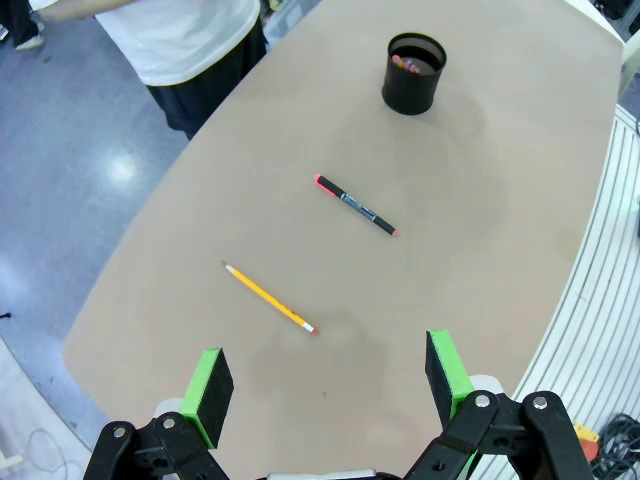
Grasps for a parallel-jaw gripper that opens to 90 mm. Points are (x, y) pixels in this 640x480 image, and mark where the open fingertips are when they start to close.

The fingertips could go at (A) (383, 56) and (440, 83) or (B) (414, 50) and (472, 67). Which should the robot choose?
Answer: A

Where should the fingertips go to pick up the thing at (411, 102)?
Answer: [[384, 58], [445, 73]]

